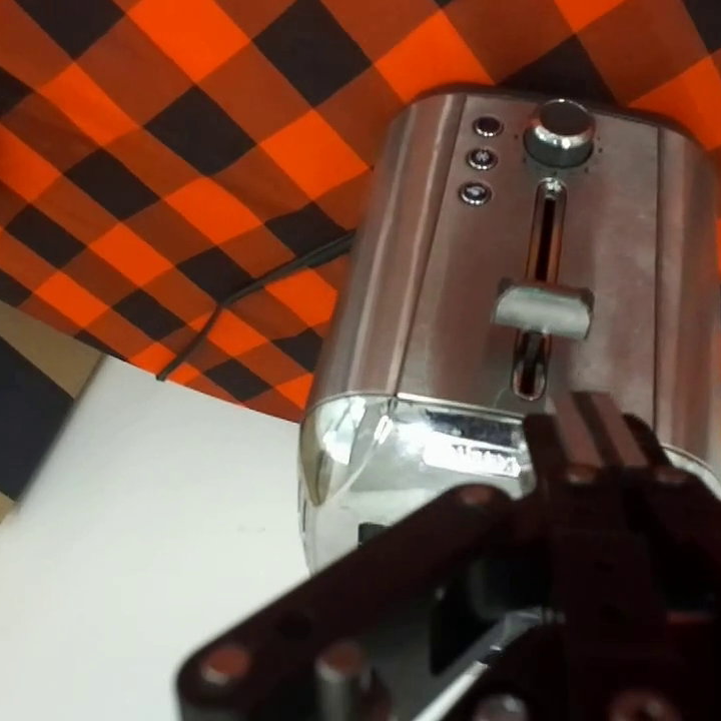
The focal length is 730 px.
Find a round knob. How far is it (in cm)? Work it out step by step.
Position in the image: (559, 131)
Endpoints: (525, 133), (594, 133)
Apparent size = 594 − 525 = 69 px
Actual size ≈ 2.6 cm
Depth = focal length × actual size / apparent size = 730 × 2.6 / 69 = 27.5 cm
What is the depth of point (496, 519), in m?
0.116
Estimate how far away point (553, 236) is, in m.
0.265
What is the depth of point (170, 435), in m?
0.846
